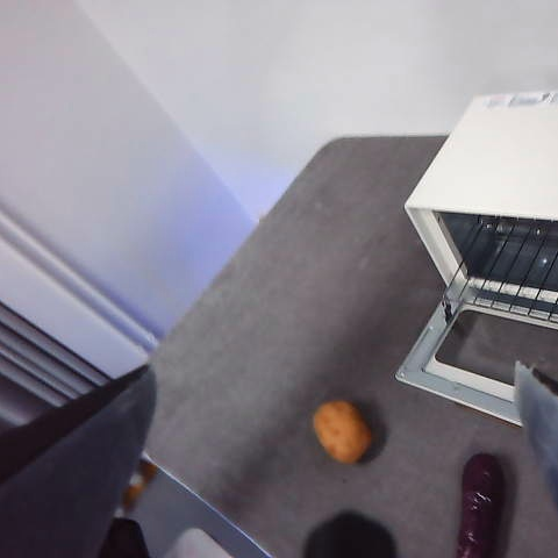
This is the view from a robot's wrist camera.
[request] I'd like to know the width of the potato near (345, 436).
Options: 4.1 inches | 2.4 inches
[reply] 2.4 inches
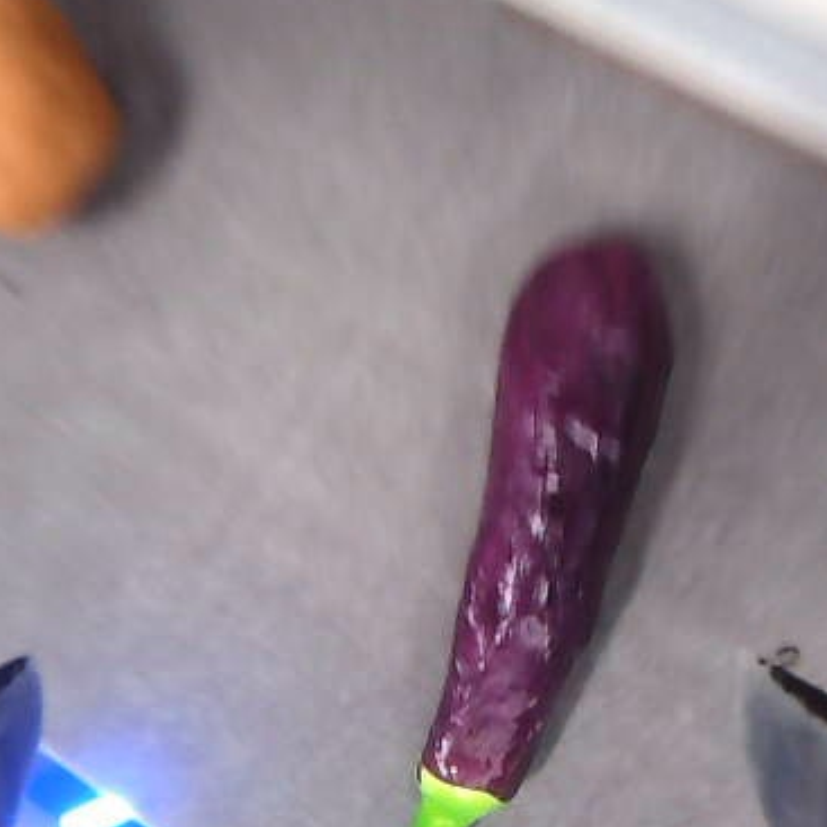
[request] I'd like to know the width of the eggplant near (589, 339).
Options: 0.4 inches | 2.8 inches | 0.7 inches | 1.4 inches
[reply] 1.4 inches
